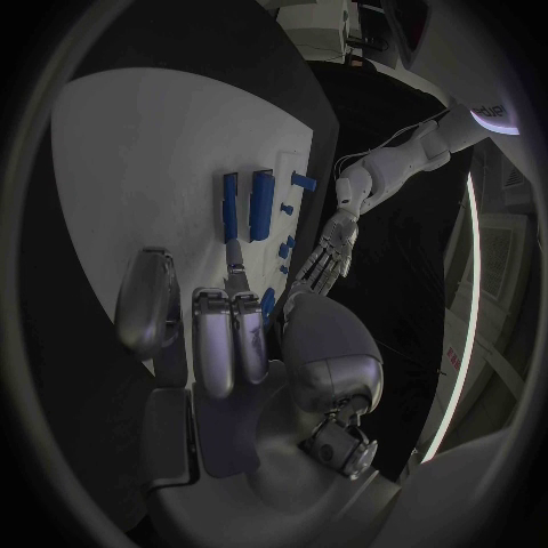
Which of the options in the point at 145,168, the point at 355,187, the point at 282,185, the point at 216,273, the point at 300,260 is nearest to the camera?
the point at 145,168

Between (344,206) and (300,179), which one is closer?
(300,179)

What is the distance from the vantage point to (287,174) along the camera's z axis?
0.765 ft

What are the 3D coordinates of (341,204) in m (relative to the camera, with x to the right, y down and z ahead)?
(0.190, -0.147, 0.368)

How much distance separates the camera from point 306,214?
452 millimetres

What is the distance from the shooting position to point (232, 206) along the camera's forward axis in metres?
0.13

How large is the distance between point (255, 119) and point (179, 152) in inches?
3.73

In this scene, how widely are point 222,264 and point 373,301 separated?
1.00 meters

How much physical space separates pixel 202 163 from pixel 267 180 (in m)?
0.07

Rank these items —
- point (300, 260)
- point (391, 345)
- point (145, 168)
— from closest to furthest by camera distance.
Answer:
point (145, 168) < point (300, 260) < point (391, 345)

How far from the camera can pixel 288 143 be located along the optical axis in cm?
21.1

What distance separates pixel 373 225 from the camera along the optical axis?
791mm

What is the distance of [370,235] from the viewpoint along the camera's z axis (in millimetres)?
811

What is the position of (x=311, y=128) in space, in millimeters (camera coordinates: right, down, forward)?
(88, -252, 269)

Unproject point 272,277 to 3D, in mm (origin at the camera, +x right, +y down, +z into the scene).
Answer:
(4, 7, 352)

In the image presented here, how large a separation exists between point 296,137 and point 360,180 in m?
0.23

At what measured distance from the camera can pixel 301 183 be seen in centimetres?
24.2

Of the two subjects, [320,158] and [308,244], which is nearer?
[320,158]

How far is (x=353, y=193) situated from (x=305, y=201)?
133mm

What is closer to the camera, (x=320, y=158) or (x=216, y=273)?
(x=216, y=273)

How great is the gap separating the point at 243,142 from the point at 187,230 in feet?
0.30

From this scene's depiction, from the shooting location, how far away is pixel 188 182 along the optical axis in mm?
103

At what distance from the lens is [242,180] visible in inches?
5.49
